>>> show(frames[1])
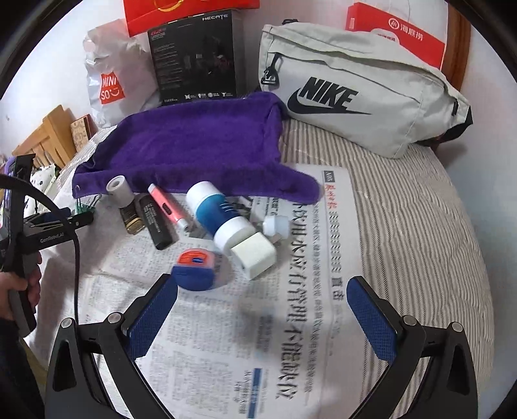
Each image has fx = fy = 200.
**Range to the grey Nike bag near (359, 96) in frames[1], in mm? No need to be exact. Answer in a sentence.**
From where the picture was taken, the grey Nike bag near (359, 96) in frames[1] is about 231 mm away.

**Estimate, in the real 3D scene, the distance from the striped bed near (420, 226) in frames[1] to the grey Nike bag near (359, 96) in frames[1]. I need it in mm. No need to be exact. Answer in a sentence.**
The 3D distance between the striped bed near (420, 226) in frames[1] and the grey Nike bag near (359, 96) in frames[1] comes to 204 mm.

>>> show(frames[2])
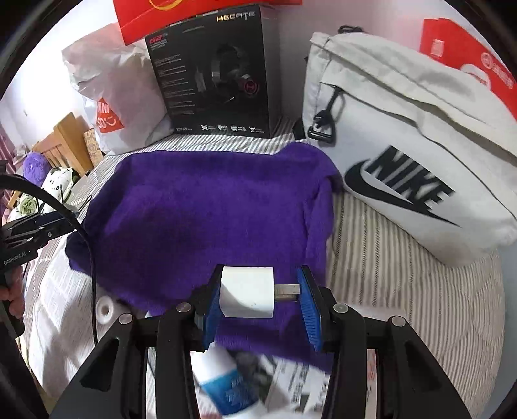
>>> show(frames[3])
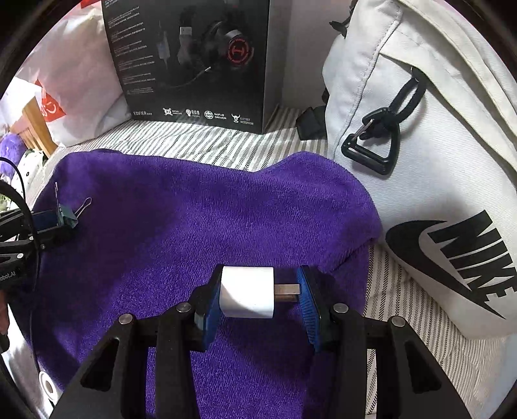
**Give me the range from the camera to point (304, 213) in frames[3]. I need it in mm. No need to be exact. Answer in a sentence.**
Point (304, 213) in frames[3] has a depth from the camera of 129 mm.

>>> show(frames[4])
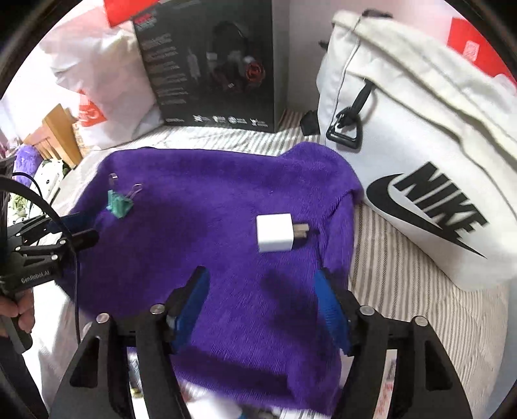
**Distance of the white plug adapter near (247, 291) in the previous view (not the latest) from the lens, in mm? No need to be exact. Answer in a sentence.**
The white plug adapter near (247, 291) in the previous view (not the latest) appears at a camera distance of 95 mm.

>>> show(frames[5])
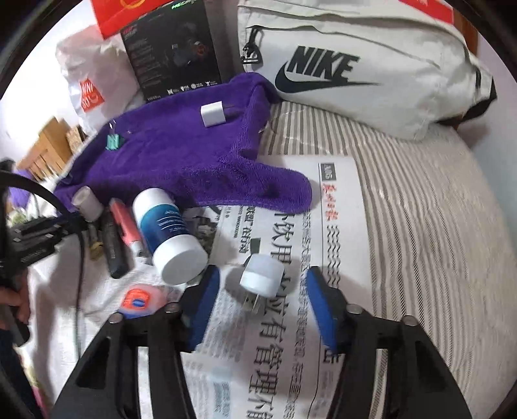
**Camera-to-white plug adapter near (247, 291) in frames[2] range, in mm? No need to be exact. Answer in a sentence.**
The white plug adapter near (247, 291) in frames[2] appears at a camera distance of 95 mm.

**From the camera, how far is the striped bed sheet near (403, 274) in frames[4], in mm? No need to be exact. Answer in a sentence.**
Measured from the camera, the striped bed sheet near (403, 274) in frames[4] is 160 mm away.

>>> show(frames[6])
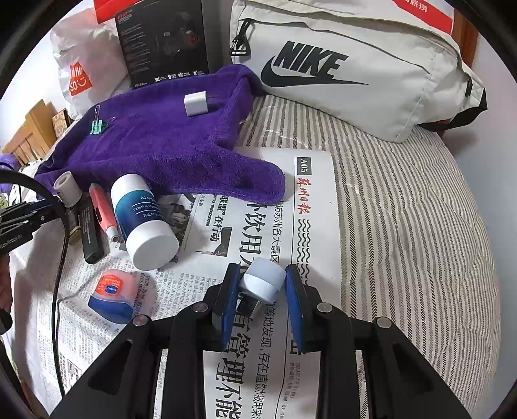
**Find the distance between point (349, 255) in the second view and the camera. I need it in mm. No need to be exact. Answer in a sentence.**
In camera coordinates, point (349, 255) in the second view has a depth of 195 mm.

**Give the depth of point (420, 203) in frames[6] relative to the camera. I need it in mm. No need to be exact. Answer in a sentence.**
Measured from the camera, point (420, 203) in frames[6] is 160 mm away.

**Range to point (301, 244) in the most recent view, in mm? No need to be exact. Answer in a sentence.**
From the look of it, point (301, 244) in the most recent view is 134 mm from the camera.

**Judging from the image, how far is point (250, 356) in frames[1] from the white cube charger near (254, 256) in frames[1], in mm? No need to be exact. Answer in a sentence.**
Measured in 3D, the distance from point (250, 356) in frames[1] to the white cube charger near (254, 256) in frames[1] is 82 mm.

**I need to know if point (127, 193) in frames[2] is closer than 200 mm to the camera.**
no

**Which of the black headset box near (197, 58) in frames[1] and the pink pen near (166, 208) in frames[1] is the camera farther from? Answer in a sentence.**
Of the black headset box near (197, 58) in frames[1] and the pink pen near (166, 208) in frames[1], the more distant from the viewpoint is the black headset box.

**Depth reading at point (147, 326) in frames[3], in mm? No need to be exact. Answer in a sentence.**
Along the camera's viewing axis, point (147, 326) in frames[3] is 64 mm out.

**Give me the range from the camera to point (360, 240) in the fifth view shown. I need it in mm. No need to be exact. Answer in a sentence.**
From the lens, point (360, 240) in the fifth view shown is about 128 mm away.

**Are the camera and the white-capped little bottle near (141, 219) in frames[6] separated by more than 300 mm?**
no

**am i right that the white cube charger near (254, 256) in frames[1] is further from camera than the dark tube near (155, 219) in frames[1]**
no

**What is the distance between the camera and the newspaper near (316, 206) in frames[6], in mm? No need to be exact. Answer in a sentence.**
Relative to the camera, the newspaper near (316, 206) in frames[6] sits at a depth of 147 mm.

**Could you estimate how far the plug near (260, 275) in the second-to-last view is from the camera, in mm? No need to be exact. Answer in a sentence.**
The range from the camera to the plug near (260, 275) in the second-to-last view is 108 mm.

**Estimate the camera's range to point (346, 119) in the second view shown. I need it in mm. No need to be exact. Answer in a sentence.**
The range from the camera to point (346, 119) in the second view shown is 175 mm.

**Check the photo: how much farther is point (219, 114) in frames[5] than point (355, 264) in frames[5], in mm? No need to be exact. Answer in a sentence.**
Point (219, 114) in frames[5] is farther from the camera than point (355, 264) in frames[5] by 103 mm.

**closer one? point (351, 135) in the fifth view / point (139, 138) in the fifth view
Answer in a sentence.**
Measured from the camera, the closer of point (351, 135) in the fifth view and point (139, 138) in the fifth view is point (351, 135) in the fifth view.

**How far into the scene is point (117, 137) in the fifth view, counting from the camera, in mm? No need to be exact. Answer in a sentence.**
Relative to the camera, point (117, 137) in the fifth view sits at a depth of 252 mm.

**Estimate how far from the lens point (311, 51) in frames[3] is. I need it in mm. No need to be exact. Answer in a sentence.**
Relative to the camera, point (311, 51) in frames[3] sits at a depth of 170 mm.

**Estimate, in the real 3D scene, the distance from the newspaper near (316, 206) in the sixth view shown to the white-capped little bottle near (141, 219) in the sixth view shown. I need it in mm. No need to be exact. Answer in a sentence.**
The estimated distance from the white-capped little bottle near (141, 219) in the sixth view shown to the newspaper near (316, 206) in the sixth view shown is 125 mm.

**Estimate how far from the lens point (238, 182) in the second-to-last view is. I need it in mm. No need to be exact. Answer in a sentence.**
The distance from the camera to point (238, 182) in the second-to-last view comes out to 142 mm.

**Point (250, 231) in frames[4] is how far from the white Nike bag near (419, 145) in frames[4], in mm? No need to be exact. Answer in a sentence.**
A straight line from the white Nike bag near (419, 145) in frames[4] to point (250, 231) in frames[4] would be 171 mm long.

